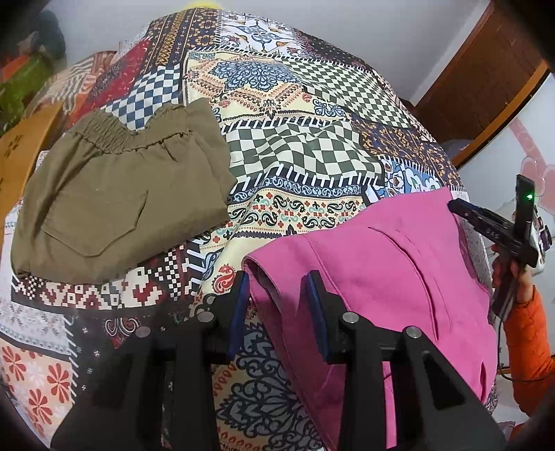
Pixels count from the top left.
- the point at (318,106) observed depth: 25.0 centimeters
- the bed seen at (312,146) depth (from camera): 20.9 centimeters
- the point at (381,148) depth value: 26.8 centimeters
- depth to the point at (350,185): 19.6 centimeters
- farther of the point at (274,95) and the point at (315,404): The point at (274,95)
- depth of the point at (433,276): 11.7 centimeters
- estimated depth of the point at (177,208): 13.5 centimeters
